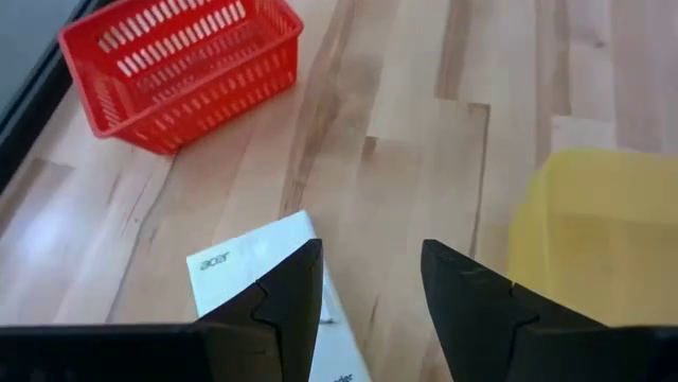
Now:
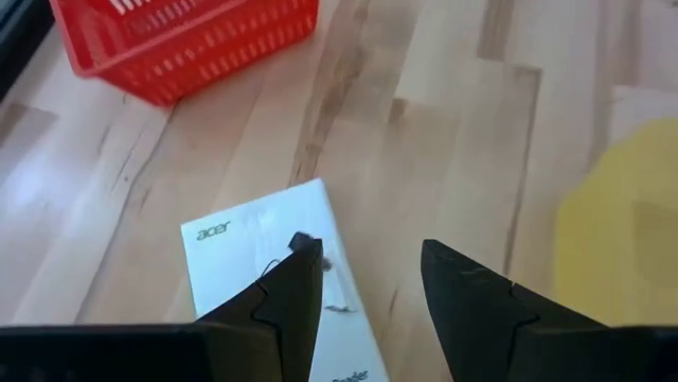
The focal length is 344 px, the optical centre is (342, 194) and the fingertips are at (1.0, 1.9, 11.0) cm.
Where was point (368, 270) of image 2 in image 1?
[349, 286]
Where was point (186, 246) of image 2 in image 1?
[192, 276]
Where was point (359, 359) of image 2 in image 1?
[344, 365]
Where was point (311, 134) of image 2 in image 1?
[296, 171]
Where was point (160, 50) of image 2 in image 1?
[166, 110]
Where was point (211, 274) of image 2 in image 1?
[214, 299]
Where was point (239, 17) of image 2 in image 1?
[232, 77]
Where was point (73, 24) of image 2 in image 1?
[90, 90]
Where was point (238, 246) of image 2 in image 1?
[237, 273]
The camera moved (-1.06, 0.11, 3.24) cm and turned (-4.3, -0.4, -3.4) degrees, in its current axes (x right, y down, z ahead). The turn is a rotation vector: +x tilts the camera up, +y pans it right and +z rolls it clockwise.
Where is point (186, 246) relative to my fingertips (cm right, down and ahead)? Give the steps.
Match in image 1: (192, 276)
Lens distortion: small
Corrected for the turn = (192, 276) rotated by (4.3, 0.4, 3.4) degrees = (193, 240)
Parallax in x = 193 - 186 = 7 px, too small to triangulate
Depth by eye: about 18.7 cm
Right of the camera = (x - centre x) * depth / focal length = (186 - 342) * 18.7 / 344 = -8.5 cm
Down from the camera = (y - centre y) * depth / focal length = (246 - 194) * 18.7 / 344 = 2.8 cm
Offset = (right, down, depth) - fingertips = (-8.5, 2.8, 18.7) - (1.0, 1.9, 11.0) = (-9.5, 0.9, 7.7) cm
If I closed now, would that point be between the fingertips? no
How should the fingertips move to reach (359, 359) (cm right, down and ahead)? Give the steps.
Match in image 1: (344, 365)
Lens distortion: small
Corrected for the turn = (344, 365) rotated by (4.3, 0.4, 3.4) degrees = (337, 334)
Parallax in y = 334 - 359 = -25 px
Pixels from centre = 334 - 194 = 140 px
Depth = (focal length * move down - pixels from centre * move ahead) / parallax = (344 * 0.11 - 140 * 3.24) / (-25) = (37.84 - 453.6) / (-25) = -415.76 / (-25) = 16.6 cm
Right of the camera = (x - centre x) * depth / focal length = (359 - 342) * 16.6 / 344 = 0.8 cm
Down from the camera = (y - centre y) * depth / focal length = (359 - 194) * 16.6 / 344 = 8.0 cm
Offset = (right, down, depth) - fingertips = (0.8, 8.0, 16.6) - (1.0, 1.9, 11.0) = (-0.2, 6.1, 5.6) cm
If I closed now, would that point be between the fingertips? no
